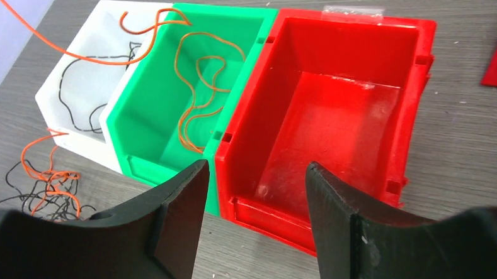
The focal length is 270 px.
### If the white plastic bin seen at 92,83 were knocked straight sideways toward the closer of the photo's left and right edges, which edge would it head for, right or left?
Left.

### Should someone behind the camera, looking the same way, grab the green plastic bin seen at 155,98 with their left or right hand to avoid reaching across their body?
Left.

